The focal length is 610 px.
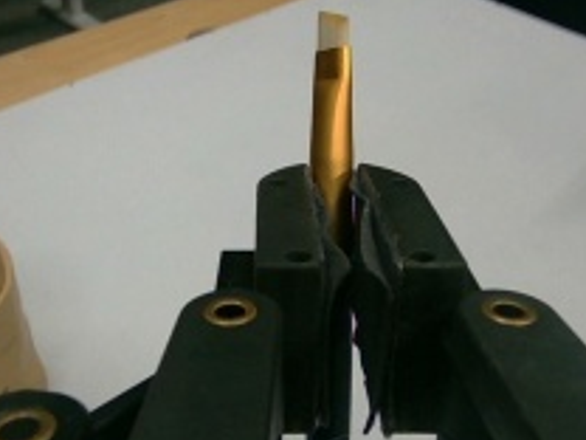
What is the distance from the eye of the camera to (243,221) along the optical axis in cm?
34.9

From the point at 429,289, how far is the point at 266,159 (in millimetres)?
320

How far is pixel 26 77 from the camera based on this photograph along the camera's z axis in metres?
0.474

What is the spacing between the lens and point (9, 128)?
15.36 inches

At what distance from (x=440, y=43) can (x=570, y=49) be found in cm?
12.2

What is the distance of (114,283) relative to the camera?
0.305 m

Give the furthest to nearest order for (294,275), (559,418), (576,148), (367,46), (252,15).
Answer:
(252,15) > (367,46) > (576,148) > (294,275) > (559,418)

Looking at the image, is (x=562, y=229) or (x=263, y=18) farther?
(x=263, y=18)

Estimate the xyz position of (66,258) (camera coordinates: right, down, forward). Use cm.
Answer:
(-11.7, 2.0, 31.5)

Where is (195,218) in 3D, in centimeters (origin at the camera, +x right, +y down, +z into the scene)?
(-5.5, 0.0, 34.6)

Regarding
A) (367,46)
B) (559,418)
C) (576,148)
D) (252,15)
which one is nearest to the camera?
(559,418)

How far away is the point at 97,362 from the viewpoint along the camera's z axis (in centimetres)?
27.1

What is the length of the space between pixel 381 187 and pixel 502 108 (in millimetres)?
403

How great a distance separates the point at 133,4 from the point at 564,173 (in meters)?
1.848

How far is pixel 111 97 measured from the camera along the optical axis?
429 millimetres

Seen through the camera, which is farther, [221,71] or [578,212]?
[221,71]

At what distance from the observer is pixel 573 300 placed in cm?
32.7

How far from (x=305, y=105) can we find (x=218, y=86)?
2.61 inches

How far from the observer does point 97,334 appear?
28.2 centimetres

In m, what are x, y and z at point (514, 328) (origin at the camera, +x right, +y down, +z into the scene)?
(0.026, 0.013, 0.072)

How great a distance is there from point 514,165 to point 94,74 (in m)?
0.302

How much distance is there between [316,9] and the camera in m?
0.567

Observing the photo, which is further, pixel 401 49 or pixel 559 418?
pixel 401 49
